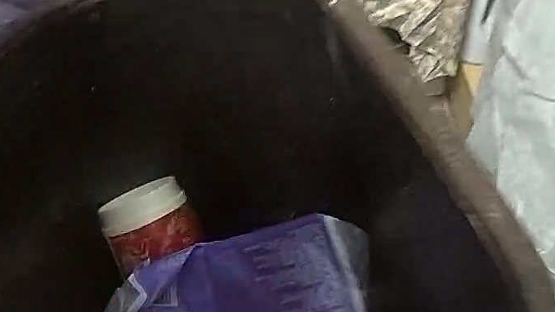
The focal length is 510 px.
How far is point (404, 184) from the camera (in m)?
0.200
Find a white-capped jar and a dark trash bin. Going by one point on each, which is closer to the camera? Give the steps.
White-capped jar: at (149, 222), depth ≈ 33.3 cm
Dark trash bin: at (496, 222), depth ≈ 14.8 cm
Comparison: 14.8 < 33.3
Closer: dark trash bin
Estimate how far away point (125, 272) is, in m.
0.339
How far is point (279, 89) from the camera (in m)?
0.307
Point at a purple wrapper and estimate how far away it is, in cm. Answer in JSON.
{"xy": [259, 296], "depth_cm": 29.1}
